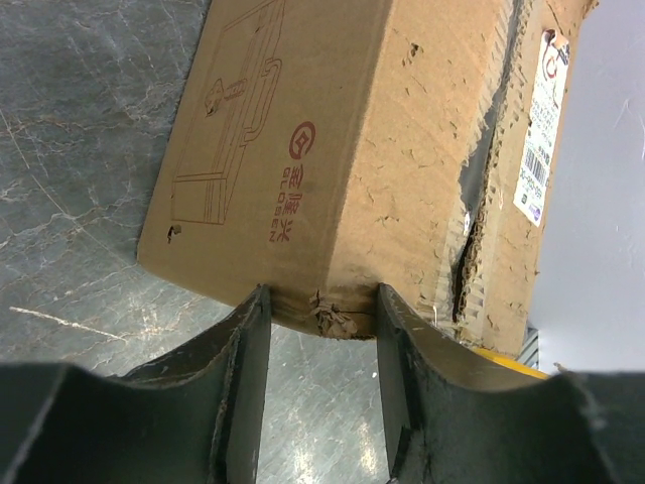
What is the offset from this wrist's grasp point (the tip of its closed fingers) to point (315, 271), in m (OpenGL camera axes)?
(-0.002, 0.010, 0.022)

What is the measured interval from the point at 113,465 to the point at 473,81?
0.610ft

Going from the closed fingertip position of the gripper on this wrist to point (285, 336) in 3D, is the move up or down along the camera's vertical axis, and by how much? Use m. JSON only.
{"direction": "down", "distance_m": 0.064}

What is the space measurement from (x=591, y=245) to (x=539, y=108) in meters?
0.599

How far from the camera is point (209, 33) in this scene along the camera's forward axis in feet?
0.840

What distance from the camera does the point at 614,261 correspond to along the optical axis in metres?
0.690

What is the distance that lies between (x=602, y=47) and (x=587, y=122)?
0.116 m

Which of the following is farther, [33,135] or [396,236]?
[33,135]

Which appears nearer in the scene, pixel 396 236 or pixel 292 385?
pixel 396 236

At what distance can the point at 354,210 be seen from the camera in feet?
0.432

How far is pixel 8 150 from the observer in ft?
0.687

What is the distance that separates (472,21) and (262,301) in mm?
150

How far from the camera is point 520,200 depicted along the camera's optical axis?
0.727 ft

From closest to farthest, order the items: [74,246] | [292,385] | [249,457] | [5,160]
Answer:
[249,457], [5,160], [74,246], [292,385]

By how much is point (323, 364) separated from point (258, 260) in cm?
26.4

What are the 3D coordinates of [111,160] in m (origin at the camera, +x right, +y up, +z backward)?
(-0.135, 0.051, -0.244)

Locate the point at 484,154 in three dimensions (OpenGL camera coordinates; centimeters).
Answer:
(7.4, 4.2, -18.8)

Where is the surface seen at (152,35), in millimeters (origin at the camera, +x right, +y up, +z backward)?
(-115, 135, -254)

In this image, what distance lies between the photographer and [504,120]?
0.200 meters

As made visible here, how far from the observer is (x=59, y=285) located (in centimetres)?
23.0

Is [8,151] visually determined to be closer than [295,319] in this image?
No

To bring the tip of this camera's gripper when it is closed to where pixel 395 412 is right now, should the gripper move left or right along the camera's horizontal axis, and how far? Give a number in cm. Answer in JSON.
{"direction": "right", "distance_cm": 2.0}

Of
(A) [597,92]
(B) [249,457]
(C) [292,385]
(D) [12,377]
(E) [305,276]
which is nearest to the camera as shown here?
(D) [12,377]

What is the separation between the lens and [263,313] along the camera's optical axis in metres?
0.124

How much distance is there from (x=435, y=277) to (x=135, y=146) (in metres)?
0.205

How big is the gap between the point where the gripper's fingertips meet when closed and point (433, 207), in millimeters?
59

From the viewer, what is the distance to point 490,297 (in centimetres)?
20.4
